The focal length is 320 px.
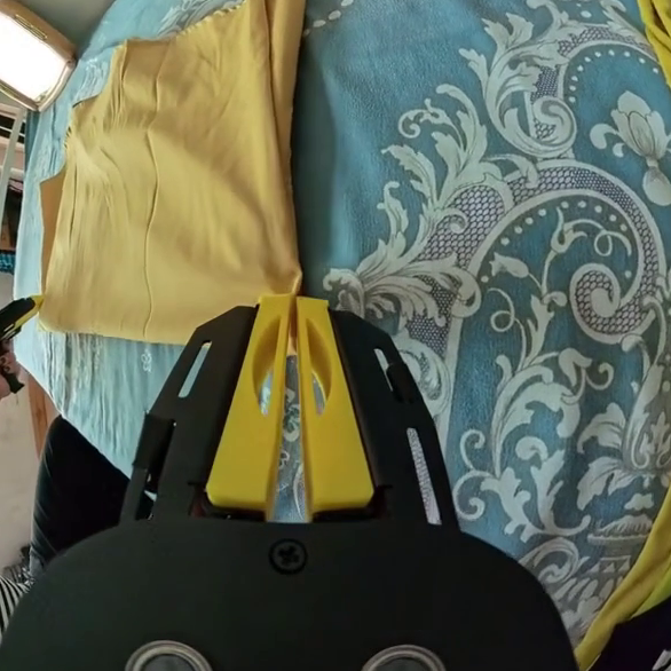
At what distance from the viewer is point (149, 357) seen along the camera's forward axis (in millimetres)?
258

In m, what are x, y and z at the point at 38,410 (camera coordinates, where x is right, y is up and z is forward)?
(-2.630, -0.756, 2.039)

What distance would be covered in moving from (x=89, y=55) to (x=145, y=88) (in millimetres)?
496

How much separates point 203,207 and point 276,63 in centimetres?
11.4

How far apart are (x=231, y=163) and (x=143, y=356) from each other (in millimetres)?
192

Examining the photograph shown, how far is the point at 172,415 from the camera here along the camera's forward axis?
71mm

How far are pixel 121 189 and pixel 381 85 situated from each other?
293 millimetres

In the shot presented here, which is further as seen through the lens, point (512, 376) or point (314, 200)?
point (314, 200)

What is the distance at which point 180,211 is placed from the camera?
21.9 cm

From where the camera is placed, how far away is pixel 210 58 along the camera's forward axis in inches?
7.83

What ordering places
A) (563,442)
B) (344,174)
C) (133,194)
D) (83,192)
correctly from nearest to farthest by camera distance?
(563,442), (344,174), (133,194), (83,192)

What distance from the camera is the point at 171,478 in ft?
0.193

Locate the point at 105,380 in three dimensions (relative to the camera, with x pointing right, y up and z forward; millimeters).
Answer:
(-265, -59, 311)

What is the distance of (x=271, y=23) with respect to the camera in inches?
6.35

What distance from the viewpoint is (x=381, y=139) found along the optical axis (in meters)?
0.147

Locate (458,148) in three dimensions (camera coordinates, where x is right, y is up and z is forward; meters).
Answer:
(0.061, 0.086, 0.130)

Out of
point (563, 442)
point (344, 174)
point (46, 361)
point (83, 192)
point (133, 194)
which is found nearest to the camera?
point (563, 442)

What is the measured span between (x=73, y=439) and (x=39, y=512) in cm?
15.7

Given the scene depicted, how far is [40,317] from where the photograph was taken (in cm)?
39.6

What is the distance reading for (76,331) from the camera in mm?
341

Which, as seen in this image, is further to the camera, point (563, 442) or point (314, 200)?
point (314, 200)

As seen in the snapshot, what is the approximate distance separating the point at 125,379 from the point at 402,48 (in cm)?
36.5

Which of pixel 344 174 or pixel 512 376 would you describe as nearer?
pixel 512 376
